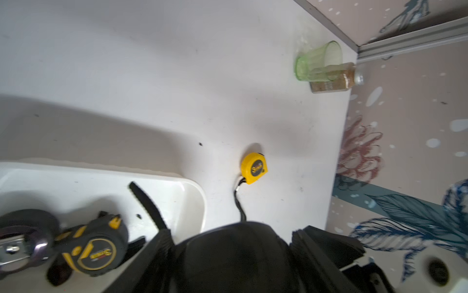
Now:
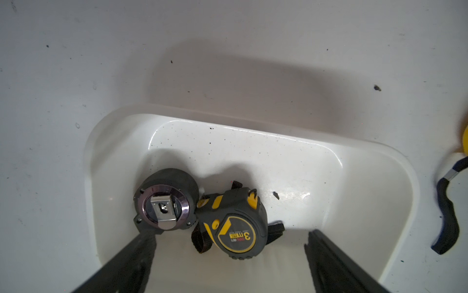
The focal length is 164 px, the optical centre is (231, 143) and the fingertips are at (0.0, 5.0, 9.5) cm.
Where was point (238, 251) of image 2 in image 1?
[99, 267]
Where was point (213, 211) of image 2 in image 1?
[74, 240]
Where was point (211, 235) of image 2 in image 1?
[72, 261]
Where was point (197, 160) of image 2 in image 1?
[60, 197]
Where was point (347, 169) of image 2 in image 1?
[187, 191]
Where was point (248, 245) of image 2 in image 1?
[108, 259]
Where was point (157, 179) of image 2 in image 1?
[6, 221]
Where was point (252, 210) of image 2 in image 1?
[112, 230]
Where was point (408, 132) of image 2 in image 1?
[218, 167]
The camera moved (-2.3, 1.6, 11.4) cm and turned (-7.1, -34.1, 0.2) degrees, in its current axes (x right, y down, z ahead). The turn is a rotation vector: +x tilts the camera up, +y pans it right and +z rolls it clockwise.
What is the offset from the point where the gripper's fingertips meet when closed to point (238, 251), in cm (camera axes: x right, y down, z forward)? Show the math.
In image 1: (99, 267)
Lens distortion: small
Without the rotation = (99, 267) rotated by (7.1, 34.1, -0.2) degrees = (222, 216)
Parallax in y = 216 − 251 = -35 px
Pixels from centre = 216 − 143 = 73 px
Depth = (focal length × move down − pixels from centre × move ahead) ÷ parallax = (164 × 1.6 − 73 × 11.4) ÷ (-35) = (262.4 − 832.2) ÷ (-35) = -569.8 ÷ (-35) = 16.3 cm
Right of the camera ≈ 0.7 cm
Down from the camera ≈ 10.0 cm
From the fingertips = (right, down, depth) − fingertips = (0.7, 10.0, 16.3) − (0.0, 5.0, 9.5) = (0.7, 5.0, 6.8) cm
Would closing now pinch that exact spot? no
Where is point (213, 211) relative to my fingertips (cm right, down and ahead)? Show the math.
In image 1: (74, 240)
Lens distortion: small, but non-square pixels can throw off triangulation
Estimated depth ≈ 14.9 cm
Right of the camera ≈ -1.6 cm
Down from the camera ≈ 5.8 cm
From the fingertips = (right, down, depth) − fingertips = (-1.6, 5.8, 14.9) − (0.0, 5.0, 9.5) = (-1.6, 0.8, 5.4) cm
Would closing now pinch that exact spot? no
